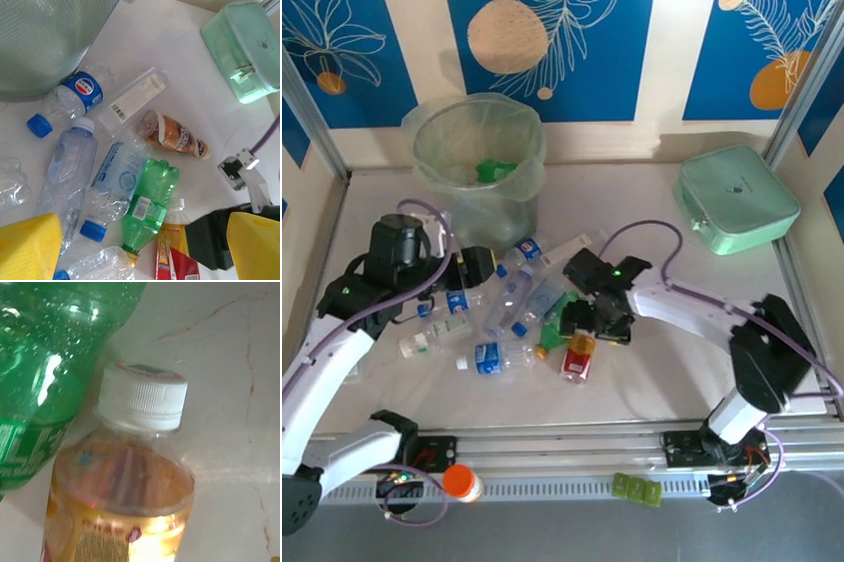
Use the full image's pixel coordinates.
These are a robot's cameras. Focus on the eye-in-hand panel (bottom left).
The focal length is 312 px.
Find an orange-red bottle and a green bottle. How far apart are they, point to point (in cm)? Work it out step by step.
Orange-red bottle: at (115, 556), depth ≈ 10.8 cm
Green bottle: at (13, 375), depth ≈ 9.2 cm
Offset in the image plane ≈ 6.6 cm
Depth offset = 10.8 − 9.2 = 1.6 cm
Distance = √(offset in the image plane² + depth offset²) = √(6.6² + 1.6²) = 6.8 cm
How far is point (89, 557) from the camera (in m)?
0.111
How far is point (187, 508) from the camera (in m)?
0.115
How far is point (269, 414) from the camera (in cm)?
13.2
